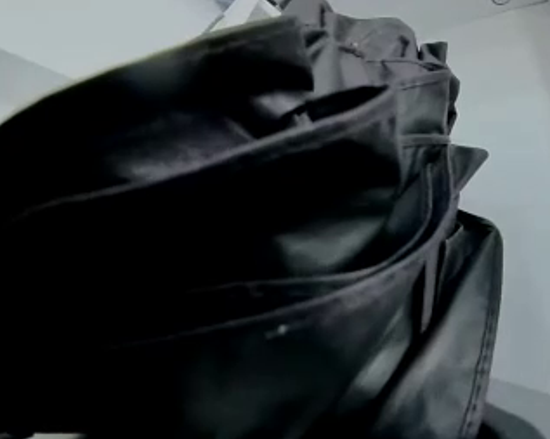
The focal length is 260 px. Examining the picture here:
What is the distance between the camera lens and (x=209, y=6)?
2.824 ft

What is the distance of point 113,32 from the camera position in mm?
665

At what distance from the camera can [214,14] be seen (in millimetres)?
875

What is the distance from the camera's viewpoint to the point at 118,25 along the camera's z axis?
2.207 ft
